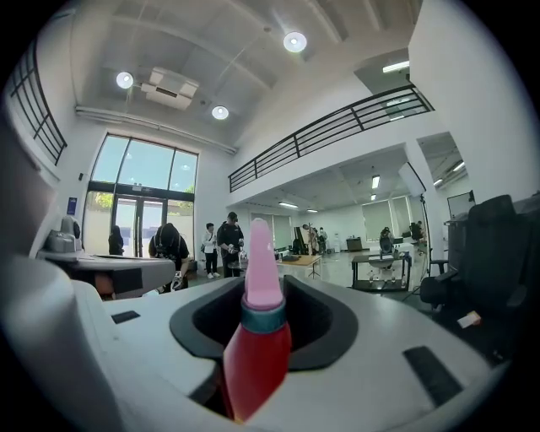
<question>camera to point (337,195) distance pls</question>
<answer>Point (337,195) sits 4.06 m from the camera.</answer>
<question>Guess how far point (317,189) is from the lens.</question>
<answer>Point (317,189) is at a depth of 3.54 m.</answer>
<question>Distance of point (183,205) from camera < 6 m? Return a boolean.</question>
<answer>true</answer>
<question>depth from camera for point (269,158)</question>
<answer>The range from the camera to point (269,158) is 3.18 m.</answer>
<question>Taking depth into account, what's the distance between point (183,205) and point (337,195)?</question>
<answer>The straight-line distance between point (183,205) and point (337,195) is 4.99 m.</answer>
